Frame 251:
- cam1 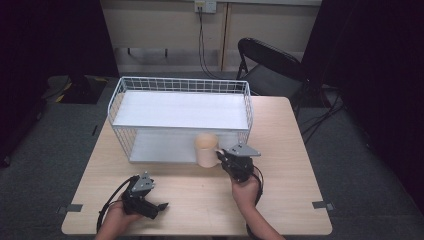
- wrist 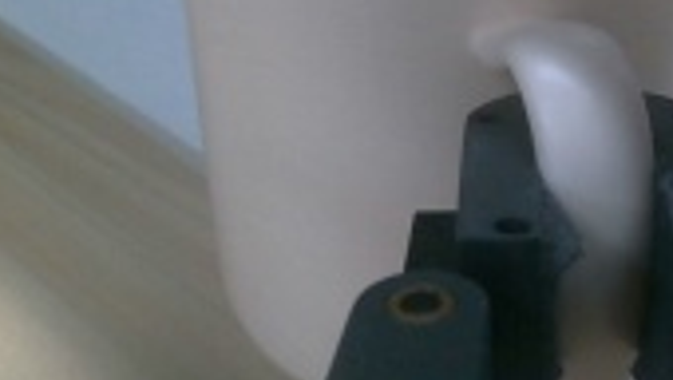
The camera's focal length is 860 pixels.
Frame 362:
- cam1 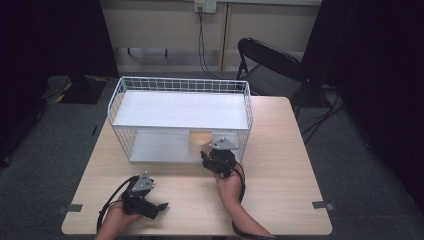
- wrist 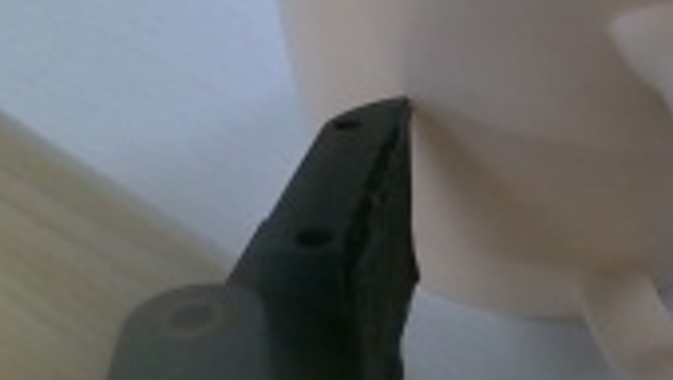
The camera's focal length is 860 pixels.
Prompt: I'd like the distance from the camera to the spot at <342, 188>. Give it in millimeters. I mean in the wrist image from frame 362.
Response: ~80 mm

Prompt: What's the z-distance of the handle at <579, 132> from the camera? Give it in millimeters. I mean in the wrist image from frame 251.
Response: ~80 mm

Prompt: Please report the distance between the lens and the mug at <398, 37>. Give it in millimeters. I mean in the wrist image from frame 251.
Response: ~96 mm

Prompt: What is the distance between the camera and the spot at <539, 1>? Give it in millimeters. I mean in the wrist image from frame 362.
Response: ~75 mm

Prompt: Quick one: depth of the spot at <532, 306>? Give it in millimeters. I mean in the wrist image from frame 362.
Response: ~137 mm

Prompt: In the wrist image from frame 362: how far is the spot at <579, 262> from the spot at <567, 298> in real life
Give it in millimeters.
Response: ~18 mm

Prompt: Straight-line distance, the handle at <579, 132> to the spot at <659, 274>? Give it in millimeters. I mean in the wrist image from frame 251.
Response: ~16 mm

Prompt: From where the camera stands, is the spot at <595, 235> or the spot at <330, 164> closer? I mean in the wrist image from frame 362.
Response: The spot at <330, 164>

